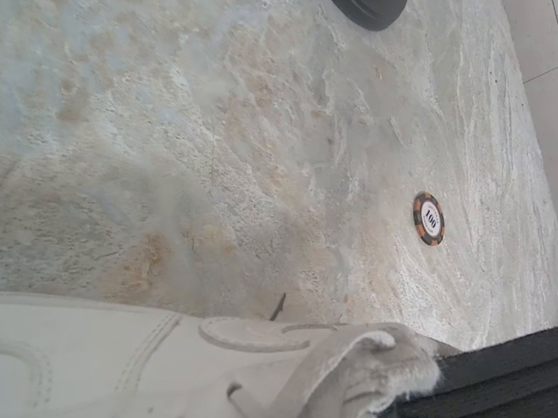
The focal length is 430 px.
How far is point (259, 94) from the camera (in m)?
0.228
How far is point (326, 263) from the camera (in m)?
0.244
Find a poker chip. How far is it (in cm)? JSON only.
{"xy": [427, 210], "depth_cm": 33.1}
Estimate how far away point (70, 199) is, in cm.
15.5
